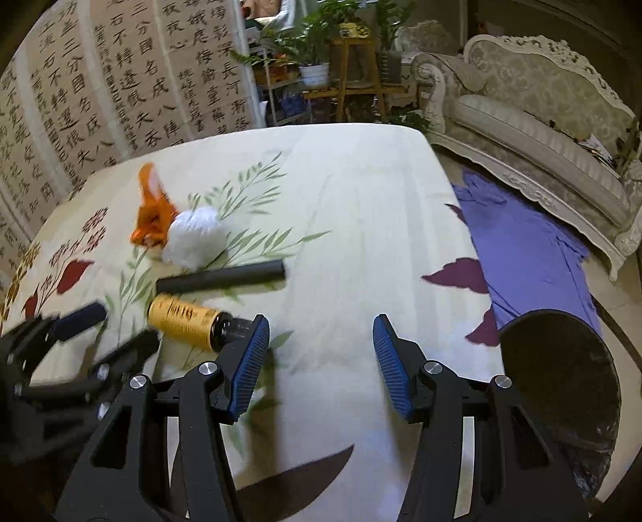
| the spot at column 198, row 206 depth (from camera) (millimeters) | 217 |
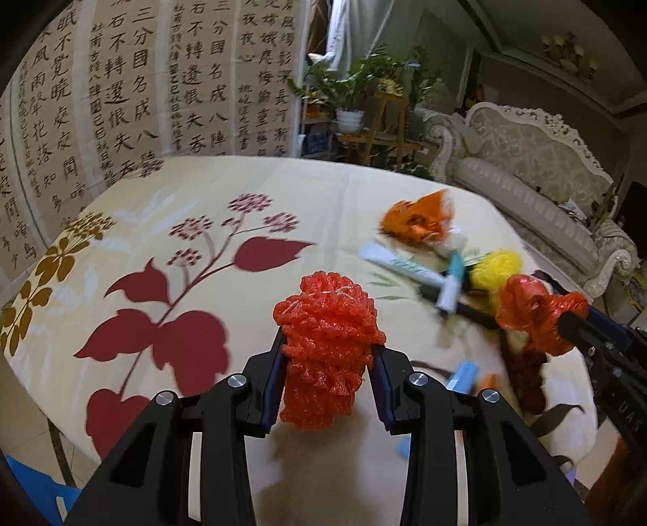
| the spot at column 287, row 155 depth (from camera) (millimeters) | 1150 |
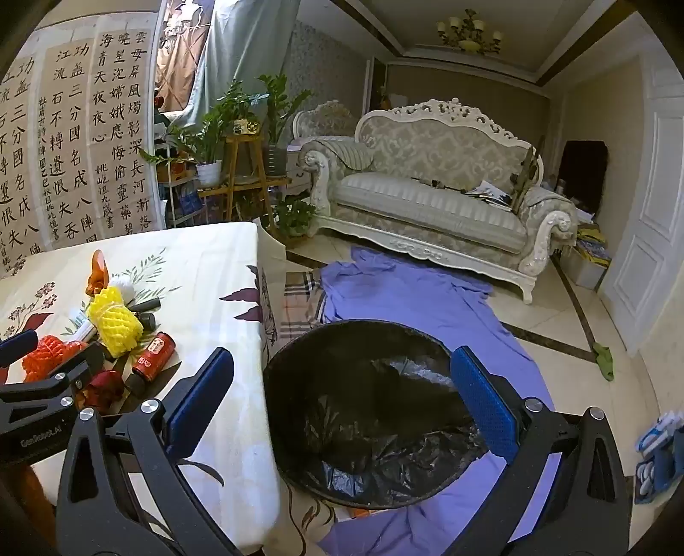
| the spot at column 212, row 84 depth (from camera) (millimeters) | 1158 |
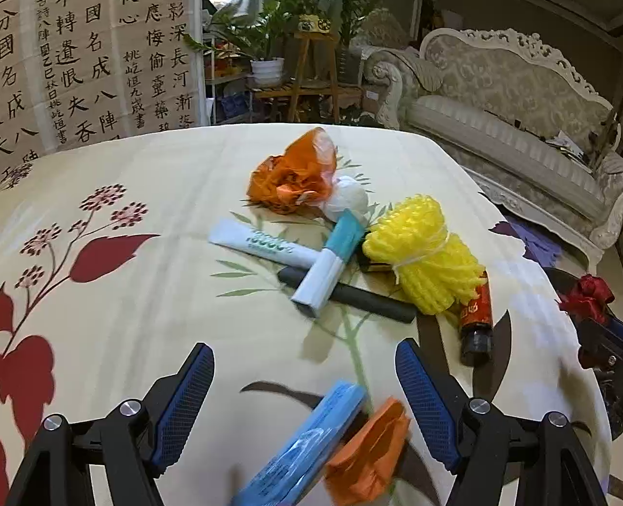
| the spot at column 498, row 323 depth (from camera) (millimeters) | 184 |
